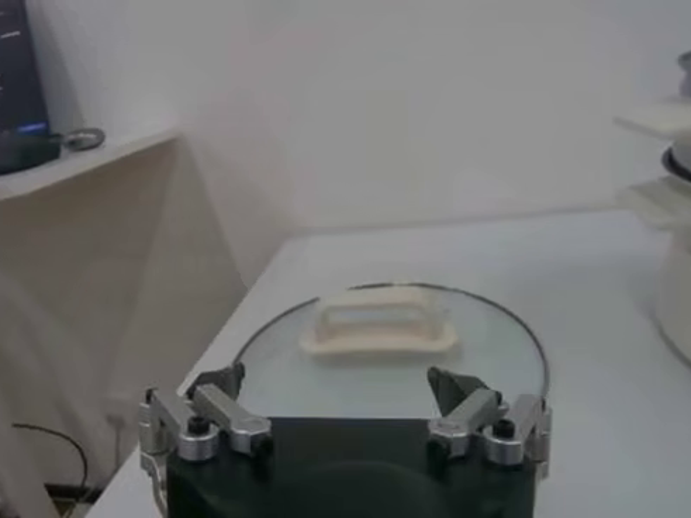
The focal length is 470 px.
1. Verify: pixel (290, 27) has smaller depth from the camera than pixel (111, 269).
Yes
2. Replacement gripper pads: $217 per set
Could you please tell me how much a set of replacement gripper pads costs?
$217 per set
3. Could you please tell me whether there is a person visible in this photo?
No, nobody is visible.
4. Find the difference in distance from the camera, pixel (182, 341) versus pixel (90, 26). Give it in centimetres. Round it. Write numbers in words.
Twenty centimetres
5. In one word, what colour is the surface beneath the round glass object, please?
White
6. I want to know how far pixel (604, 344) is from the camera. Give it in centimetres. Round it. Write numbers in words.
Forty centimetres
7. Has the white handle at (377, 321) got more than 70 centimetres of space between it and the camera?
No
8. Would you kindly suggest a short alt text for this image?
Gripper facing a round glass lid
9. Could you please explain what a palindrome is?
A palindrome is a word or phrase that reads the same forwards and backwards, such as "level".
